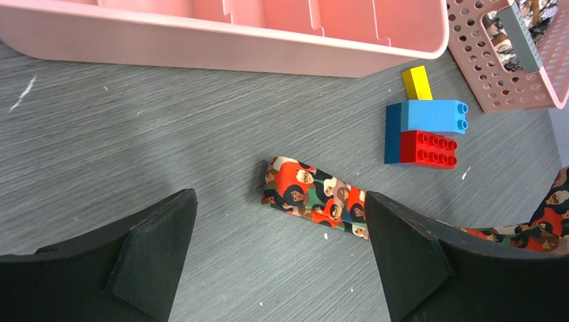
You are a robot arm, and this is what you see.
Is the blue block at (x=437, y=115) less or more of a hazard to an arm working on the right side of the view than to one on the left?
more
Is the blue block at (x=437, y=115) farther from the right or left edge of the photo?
left
